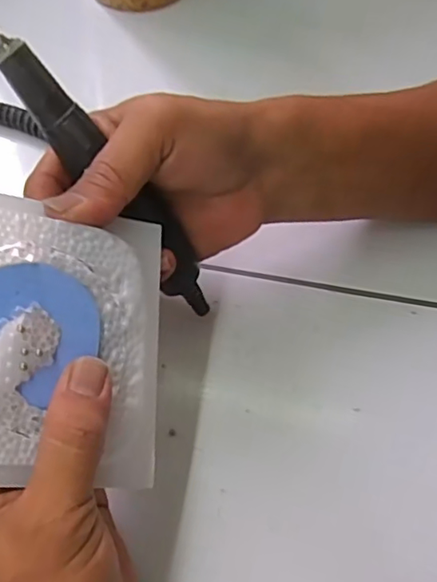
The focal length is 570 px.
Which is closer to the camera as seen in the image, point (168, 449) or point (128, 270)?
point (128, 270)

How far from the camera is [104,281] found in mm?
247

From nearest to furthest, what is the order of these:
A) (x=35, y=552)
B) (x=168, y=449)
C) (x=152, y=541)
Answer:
(x=35, y=552) < (x=152, y=541) < (x=168, y=449)

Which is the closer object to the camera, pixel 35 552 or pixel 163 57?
pixel 35 552

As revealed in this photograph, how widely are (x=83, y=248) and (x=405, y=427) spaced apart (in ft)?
0.666

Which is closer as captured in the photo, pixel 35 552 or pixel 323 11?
pixel 35 552

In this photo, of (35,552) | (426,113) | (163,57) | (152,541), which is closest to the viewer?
(35,552)

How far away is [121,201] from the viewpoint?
0.843 ft

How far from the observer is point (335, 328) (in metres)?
0.358

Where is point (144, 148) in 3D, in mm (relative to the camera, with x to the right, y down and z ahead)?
(-34, -61, 254)

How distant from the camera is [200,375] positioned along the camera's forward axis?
0.329 metres

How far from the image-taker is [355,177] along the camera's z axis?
1.103 feet

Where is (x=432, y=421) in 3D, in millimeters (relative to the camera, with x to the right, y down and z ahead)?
(114, 73, 331)

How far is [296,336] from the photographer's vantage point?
0.351 m

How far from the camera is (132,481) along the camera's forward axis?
252 mm

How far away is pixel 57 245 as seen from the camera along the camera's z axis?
23.7cm

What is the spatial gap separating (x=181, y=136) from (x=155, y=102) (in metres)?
0.018

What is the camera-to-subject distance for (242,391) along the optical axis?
328mm

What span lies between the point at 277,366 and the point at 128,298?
0.121 metres

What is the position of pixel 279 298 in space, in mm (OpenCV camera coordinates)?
(35, 6, 367)

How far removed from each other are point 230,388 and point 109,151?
0.149m

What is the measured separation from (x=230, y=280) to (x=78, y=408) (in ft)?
0.575

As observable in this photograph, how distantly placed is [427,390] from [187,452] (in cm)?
14.1
